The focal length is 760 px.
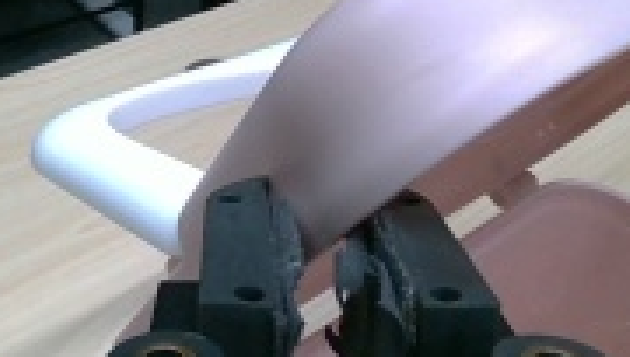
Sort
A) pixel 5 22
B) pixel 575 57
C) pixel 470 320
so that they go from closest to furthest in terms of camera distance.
1. pixel 470 320
2. pixel 575 57
3. pixel 5 22

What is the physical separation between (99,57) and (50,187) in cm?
15.3

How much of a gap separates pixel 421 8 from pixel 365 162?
2.0 centimetres

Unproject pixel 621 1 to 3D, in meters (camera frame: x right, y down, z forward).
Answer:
(0.040, -0.023, 0.105)

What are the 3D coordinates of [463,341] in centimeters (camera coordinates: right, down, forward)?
(1.5, 1.6, 7.6)

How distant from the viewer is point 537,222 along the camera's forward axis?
0.32 m

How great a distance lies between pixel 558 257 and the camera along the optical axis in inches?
13.00

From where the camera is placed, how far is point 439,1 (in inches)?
3.76

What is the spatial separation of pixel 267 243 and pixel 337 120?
19 millimetres

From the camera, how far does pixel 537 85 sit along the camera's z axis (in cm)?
9.3

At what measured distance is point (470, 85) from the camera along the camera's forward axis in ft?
0.31

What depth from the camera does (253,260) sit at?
0.09m

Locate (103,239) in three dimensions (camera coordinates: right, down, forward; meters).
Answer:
(-0.122, 0.035, 0.427)

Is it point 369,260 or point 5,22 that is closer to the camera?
point 369,260

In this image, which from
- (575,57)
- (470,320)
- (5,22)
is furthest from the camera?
(5,22)

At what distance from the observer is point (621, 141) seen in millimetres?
575

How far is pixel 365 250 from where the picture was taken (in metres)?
0.10

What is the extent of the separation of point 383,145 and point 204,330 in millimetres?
33

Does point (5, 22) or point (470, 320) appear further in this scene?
point (5, 22)

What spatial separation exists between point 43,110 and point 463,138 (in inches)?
18.55

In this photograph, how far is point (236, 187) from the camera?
0.11 m

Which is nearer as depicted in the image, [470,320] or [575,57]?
[470,320]
